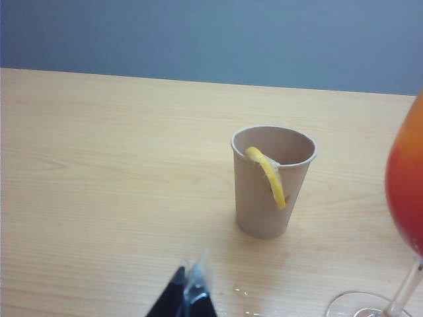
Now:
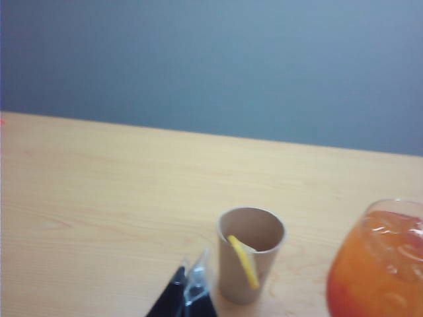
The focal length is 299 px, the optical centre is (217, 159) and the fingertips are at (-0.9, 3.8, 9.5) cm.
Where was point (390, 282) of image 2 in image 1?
out of view
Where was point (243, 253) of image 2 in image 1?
[266, 161]
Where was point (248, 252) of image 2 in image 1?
[271, 163]
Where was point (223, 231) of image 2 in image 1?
[239, 147]
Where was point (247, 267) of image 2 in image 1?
[272, 177]
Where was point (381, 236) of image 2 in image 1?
out of view
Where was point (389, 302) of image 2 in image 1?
out of view
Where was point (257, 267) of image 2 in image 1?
[283, 184]
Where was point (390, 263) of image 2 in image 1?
out of view
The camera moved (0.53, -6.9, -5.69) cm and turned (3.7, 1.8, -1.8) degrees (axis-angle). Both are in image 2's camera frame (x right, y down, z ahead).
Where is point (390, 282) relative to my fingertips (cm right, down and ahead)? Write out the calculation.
Match in image 1: out of view, so can't triangulate
Depth by eye: about 17.9 cm
Right of the camera = (x - centre x) * depth / focal length = (390 - 217) * 17.9 / 299 = 10.4 cm
Down from the camera = (y - centre y) * depth / focal length = (282 - 159) * 17.9 / 299 = 7.4 cm
Offset = (right, down, depth) - fingertips = (10.4, 7.4, 17.9) - (-0.9, 3.8, 9.5) = (11.3, 3.6, 8.4) cm
Between the fingers? no
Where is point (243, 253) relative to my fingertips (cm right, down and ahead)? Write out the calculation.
Match in image 1: (266, 161)
Lens distortion: small
With the camera's turn undone = (266, 161) rotated by (-3.7, -1.8, 1.8) degrees = (256, 182)
Parallax in y = 182 - 253 = -71 px
Pixels from centre = 182 - 159 = 23 px
Depth = (focal length * move down - pixels from centre * move ahead) / parallax = (299 * (-6.9) - 23 * (-5.69)) / (-71) = (-2063.1 - (-130.87)) / (-71) = -1932.23 / (-71) = 27.2 cm
Right of the camera = (x - centre x) * depth / focal length = (243 - 217) * 27.2 / 299 = 2.4 cm
Down from the camera = (y - centre y) * depth / focal length = (253 - 159) * 27.2 / 299 = 8.6 cm
Offset = (right, down, depth) - fingertips = (2.4, 8.6, 27.2) - (-0.9, 3.8, 9.5) = (3.3, 4.8, 17.7) cm
Between the fingers? no
